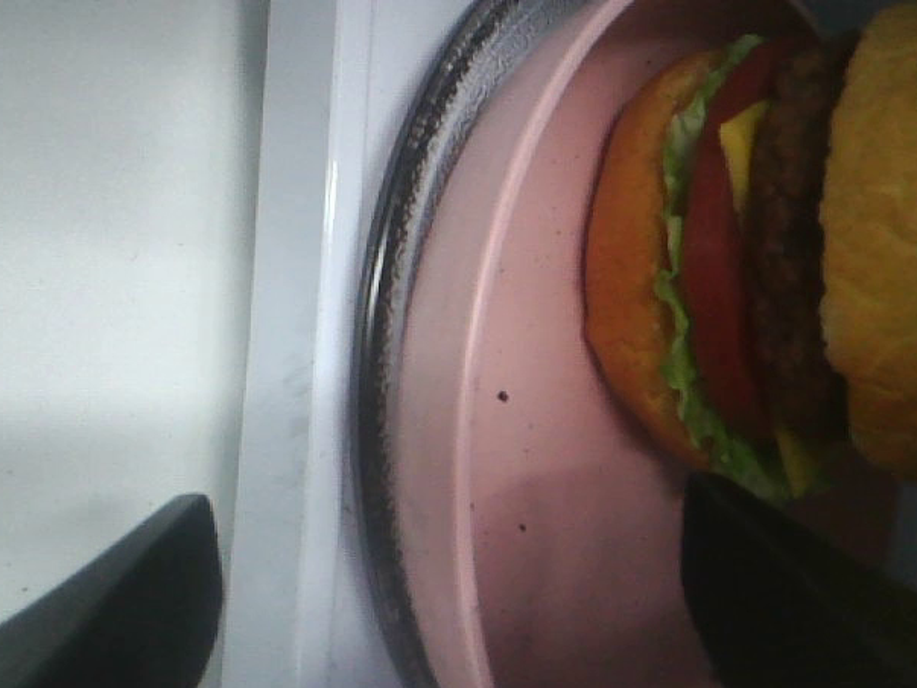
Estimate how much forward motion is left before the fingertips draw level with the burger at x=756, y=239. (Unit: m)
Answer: About 0.047 m.
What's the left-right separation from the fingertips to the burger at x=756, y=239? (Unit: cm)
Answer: That's 6.4 cm to the right.
